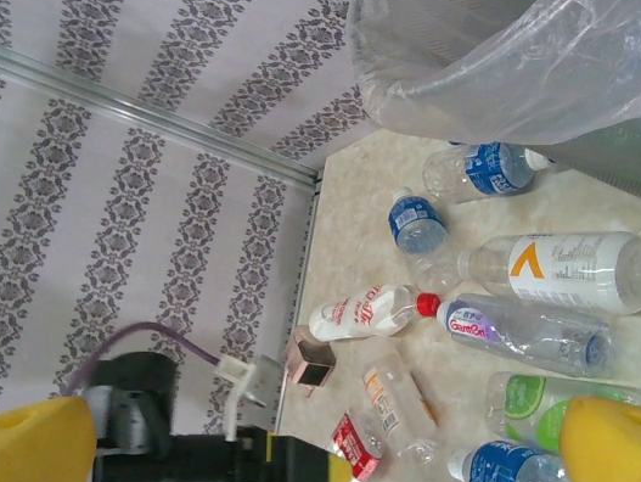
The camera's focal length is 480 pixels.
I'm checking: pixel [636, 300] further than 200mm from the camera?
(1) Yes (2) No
1
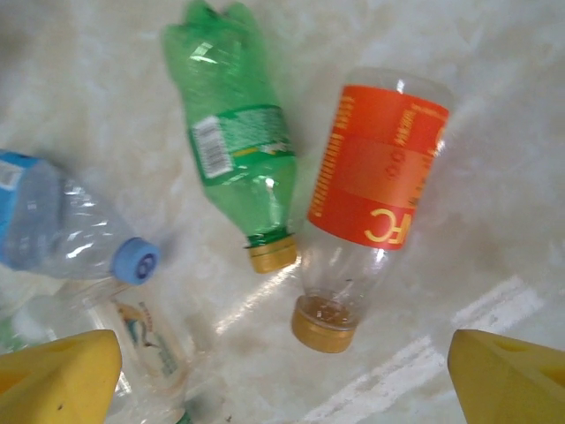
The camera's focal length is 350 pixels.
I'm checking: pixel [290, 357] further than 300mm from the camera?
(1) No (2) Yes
1
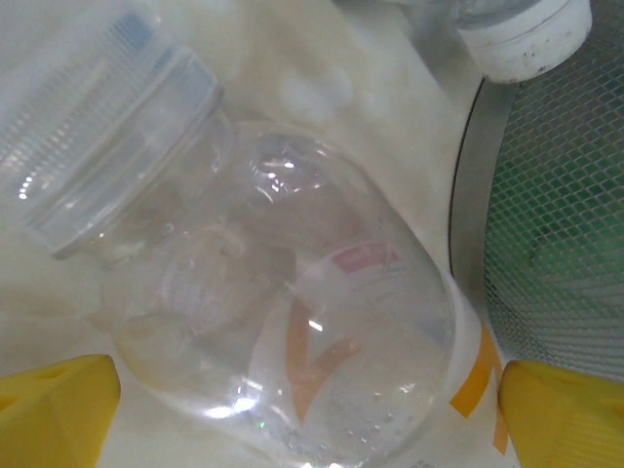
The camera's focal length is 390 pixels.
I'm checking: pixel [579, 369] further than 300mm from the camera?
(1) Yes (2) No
2
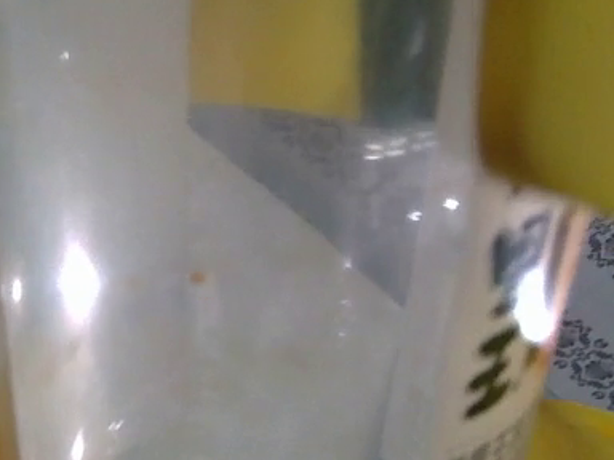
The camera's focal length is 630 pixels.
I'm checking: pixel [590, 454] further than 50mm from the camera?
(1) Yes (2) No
1
